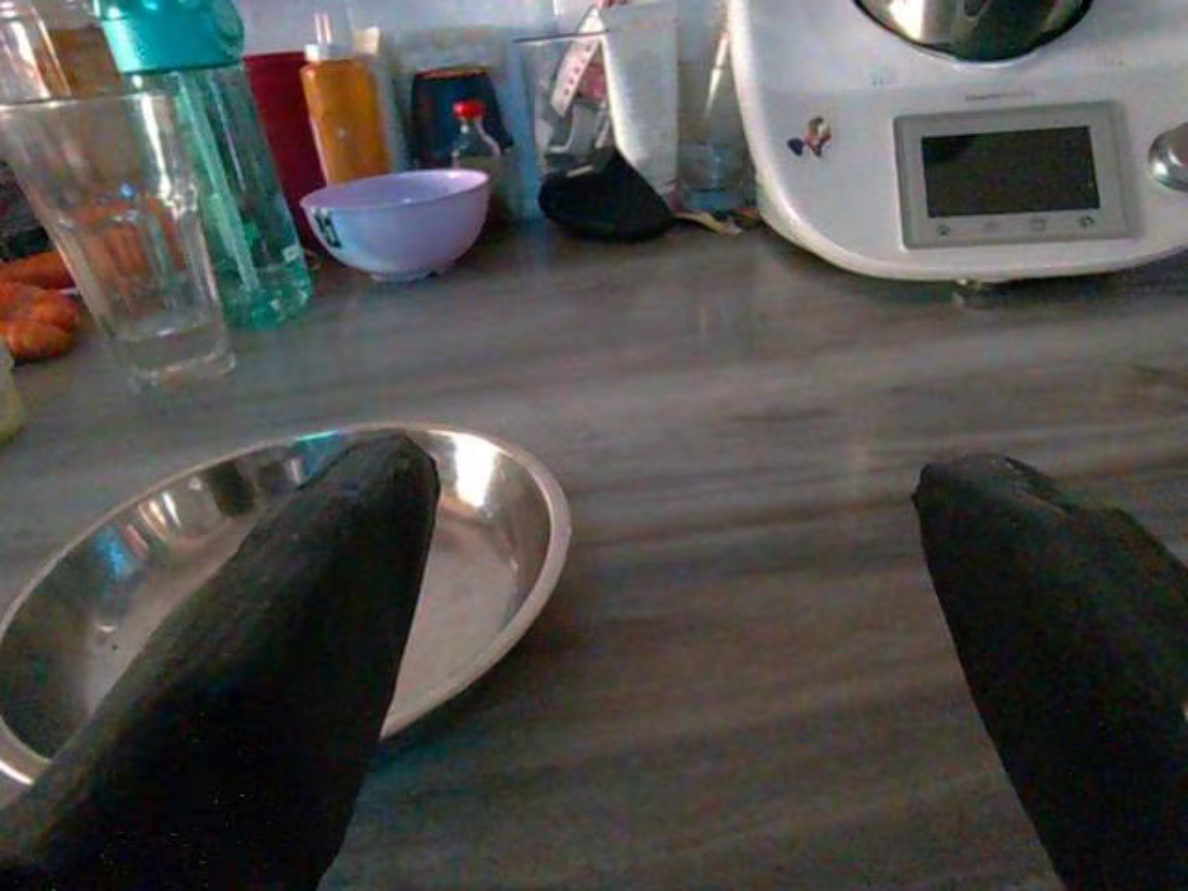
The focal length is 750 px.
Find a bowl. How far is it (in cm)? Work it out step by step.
Pixel: (398, 227)
Opposite edges: (319, 238), (484, 216)
Apparent size = sqrt((484 - 319)^2 + (238 - 216)^2) = 166 px
True size ≈ 12.0 cm
Depth = focal length * true size / apparent size = 750 * 12.0 / 166 = 54.2 cm
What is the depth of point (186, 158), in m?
0.39
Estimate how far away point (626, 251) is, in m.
0.59
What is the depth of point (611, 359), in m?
0.40
